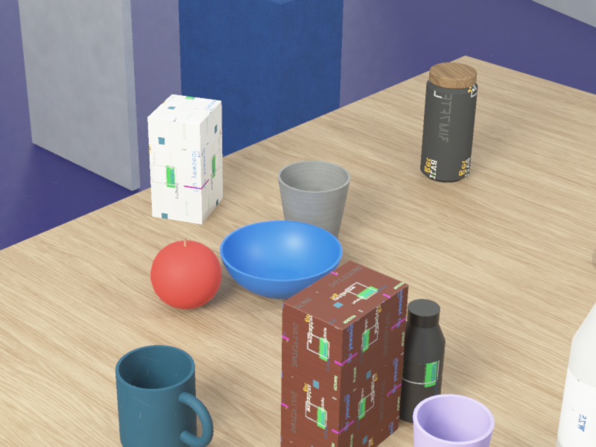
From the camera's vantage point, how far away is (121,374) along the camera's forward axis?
1.06 meters

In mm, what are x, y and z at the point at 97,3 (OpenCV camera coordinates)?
(-555, -611, 3231)

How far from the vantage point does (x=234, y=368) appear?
117.8cm

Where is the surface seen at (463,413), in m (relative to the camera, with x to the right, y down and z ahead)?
(0.138, 0.158, 0.968)

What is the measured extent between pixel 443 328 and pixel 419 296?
6.8cm

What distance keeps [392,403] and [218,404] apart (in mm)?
173

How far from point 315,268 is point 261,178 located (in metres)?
0.26

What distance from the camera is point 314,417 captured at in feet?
3.34

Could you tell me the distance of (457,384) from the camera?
3.805 ft

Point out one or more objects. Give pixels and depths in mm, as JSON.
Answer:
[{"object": "jar", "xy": [448, 122], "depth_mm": 1514}, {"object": "box", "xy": [185, 158], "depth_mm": 1408}]

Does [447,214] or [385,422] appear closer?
[385,422]

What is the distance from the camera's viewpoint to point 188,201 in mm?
1435

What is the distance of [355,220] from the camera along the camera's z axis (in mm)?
1463

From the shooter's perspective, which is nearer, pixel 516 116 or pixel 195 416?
pixel 195 416

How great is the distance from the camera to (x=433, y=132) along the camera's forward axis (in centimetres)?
153.0

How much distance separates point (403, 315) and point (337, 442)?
125 mm

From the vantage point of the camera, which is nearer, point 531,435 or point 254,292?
point 531,435

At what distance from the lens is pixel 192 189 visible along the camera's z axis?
1426 mm
